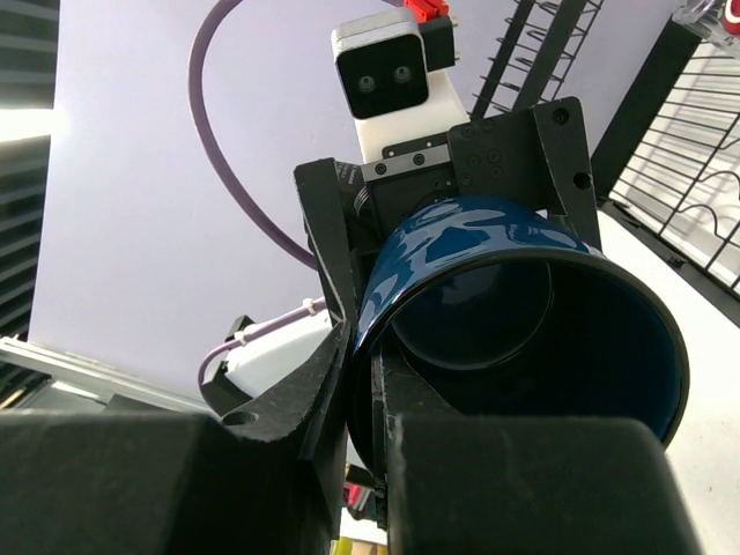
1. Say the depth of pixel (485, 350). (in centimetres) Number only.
19.9
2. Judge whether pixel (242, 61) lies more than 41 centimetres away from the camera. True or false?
true
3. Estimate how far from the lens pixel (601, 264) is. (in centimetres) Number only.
11.4
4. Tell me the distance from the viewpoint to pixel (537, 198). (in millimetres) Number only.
206
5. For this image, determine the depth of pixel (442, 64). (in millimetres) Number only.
219
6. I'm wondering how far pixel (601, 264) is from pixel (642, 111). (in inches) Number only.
23.0
